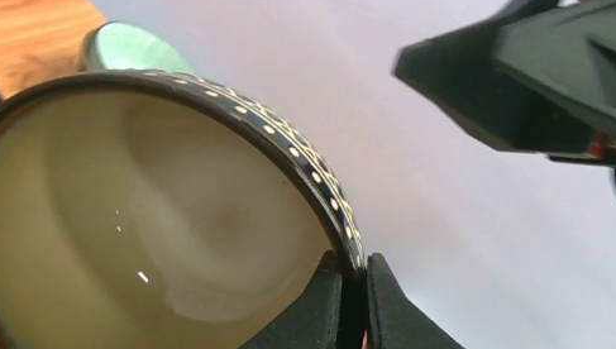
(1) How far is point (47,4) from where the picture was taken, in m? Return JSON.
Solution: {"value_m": 0.572}
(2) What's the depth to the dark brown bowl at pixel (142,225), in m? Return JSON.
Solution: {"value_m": 0.180}
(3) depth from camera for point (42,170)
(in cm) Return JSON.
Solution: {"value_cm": 15.9}
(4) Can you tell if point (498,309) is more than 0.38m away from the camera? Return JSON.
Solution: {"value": true}
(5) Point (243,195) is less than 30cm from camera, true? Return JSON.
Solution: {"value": true}
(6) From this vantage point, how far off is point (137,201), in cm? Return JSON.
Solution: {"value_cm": 17.6}
